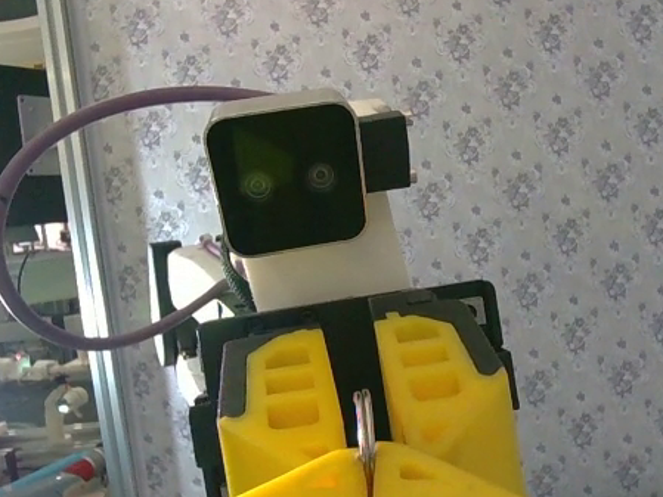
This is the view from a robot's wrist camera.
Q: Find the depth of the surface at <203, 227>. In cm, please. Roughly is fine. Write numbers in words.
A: seventy-six centimetres
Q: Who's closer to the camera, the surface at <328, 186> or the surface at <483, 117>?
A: the surface at <328, 186>
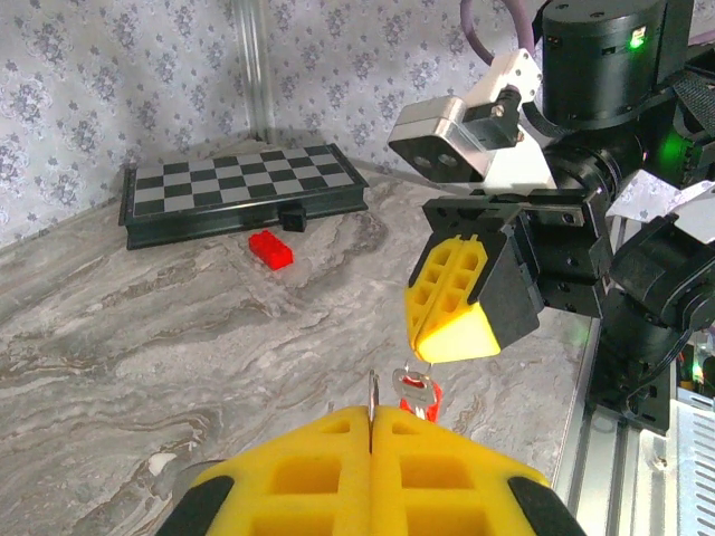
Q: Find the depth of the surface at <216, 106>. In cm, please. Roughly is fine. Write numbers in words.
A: eighty-seven centimetres
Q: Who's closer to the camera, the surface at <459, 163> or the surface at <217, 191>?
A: the surface at <459, 163>
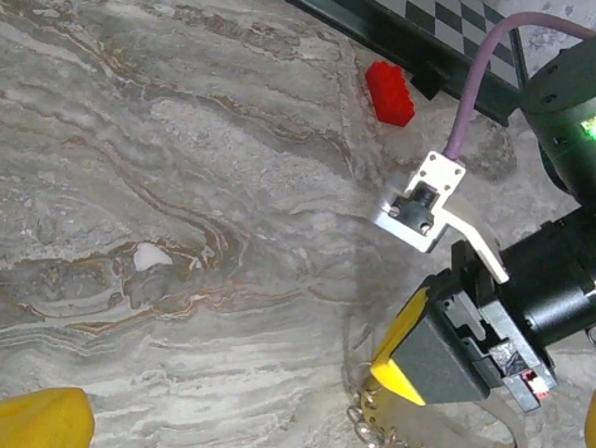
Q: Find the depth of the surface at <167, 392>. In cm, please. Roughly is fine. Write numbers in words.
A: twenty-six centimetres
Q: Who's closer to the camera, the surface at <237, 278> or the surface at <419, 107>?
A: the surface at <237, 278>
